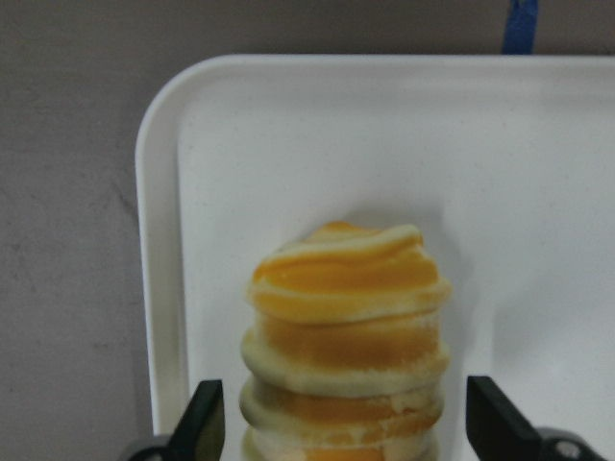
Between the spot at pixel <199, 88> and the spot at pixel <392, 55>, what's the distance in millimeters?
approximately 65 millimetres
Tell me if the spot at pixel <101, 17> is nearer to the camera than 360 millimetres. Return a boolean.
true
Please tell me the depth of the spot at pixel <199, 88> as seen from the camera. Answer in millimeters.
approximately 147 millimetres
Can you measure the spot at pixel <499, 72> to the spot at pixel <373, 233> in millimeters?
approximately 67 millimetres
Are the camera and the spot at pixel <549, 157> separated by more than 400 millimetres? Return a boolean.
false
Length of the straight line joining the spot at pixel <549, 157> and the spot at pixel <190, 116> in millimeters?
approximately 123 millimetres
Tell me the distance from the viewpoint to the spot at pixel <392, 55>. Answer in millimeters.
approximately 149 millimetres
